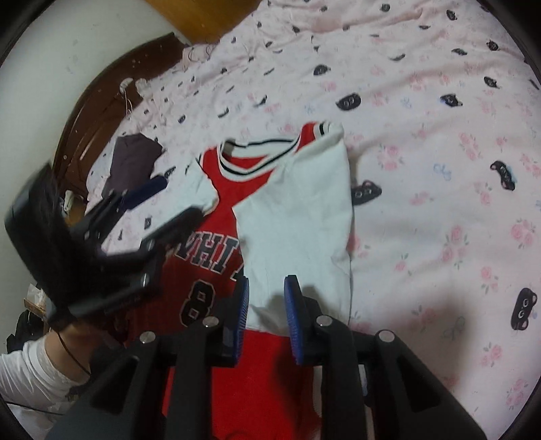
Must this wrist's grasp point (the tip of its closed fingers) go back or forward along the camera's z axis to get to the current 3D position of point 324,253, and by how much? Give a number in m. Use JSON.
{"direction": "forward", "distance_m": 0.024}

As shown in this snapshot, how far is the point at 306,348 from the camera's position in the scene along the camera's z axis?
0.228ft

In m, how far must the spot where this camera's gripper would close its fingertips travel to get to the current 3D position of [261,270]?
0.04

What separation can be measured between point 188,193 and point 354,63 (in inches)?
13.12

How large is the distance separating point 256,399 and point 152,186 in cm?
22.1

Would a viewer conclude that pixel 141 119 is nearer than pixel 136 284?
No

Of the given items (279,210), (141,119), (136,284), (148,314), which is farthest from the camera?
(141,119)

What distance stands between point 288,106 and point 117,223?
1.626 feet

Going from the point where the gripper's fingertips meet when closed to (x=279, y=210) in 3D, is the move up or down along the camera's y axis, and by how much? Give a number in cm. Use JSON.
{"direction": "up", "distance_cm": 5.3}

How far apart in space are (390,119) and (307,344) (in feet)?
0.71

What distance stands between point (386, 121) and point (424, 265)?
0.15 m

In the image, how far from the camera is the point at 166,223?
0.14 m

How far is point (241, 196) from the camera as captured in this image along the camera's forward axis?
0.736 ft

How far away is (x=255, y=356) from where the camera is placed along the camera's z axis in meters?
0.14

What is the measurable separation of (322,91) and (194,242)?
263 mm

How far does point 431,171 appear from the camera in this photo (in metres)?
0.13

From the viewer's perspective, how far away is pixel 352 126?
0.19m

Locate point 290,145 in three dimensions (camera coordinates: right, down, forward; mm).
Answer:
(30, -93, 221)

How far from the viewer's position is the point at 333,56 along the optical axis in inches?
10.42

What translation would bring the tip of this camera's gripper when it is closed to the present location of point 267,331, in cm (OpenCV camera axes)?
(0.2, 4.3, 1.7)

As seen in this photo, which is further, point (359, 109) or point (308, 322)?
point (359, 109)

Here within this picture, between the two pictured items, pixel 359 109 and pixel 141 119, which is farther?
pixel 141 119

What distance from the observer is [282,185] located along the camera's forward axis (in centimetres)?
19.0

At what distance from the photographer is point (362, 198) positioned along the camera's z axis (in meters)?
0.15

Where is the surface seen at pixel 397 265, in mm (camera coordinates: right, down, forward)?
(92, 26, 122)

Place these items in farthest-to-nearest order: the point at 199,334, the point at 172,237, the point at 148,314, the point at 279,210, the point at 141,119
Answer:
the point at 141,119 > the point at 148,314 > the point at 279,210 > the point at 172,237 > the point at 199,334

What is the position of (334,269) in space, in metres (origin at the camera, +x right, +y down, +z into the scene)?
(0.052, 0.030, 0.144)
